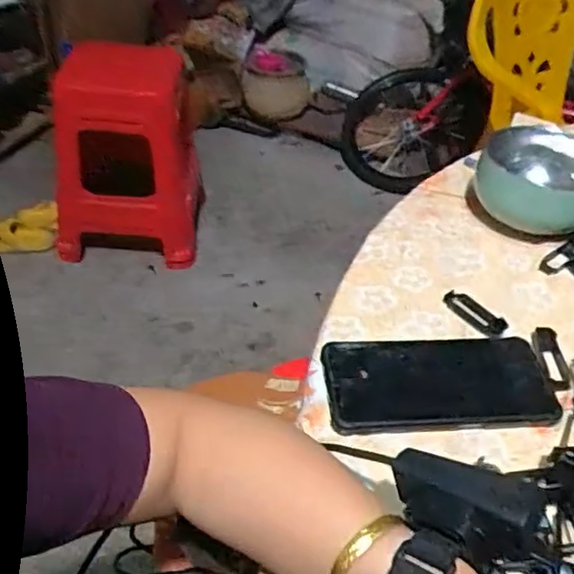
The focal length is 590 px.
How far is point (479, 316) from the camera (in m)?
0.487
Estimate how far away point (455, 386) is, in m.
0.430
